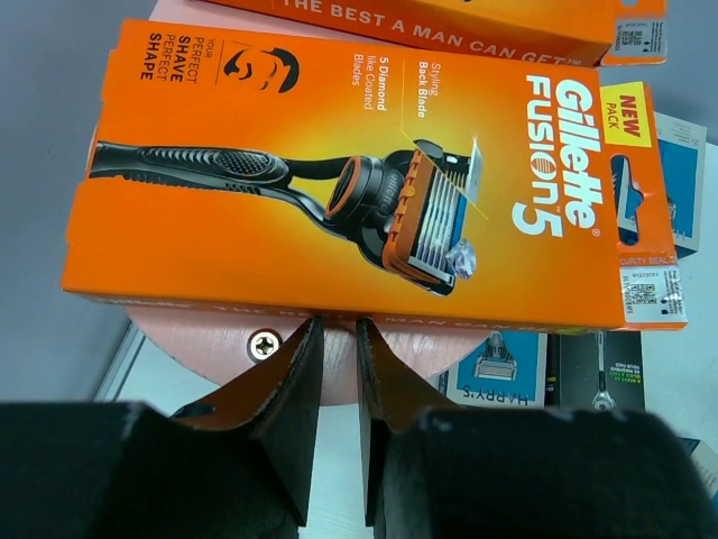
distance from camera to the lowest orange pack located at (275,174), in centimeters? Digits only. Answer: 14.2
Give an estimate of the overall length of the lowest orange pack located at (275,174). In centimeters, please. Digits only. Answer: 19.3
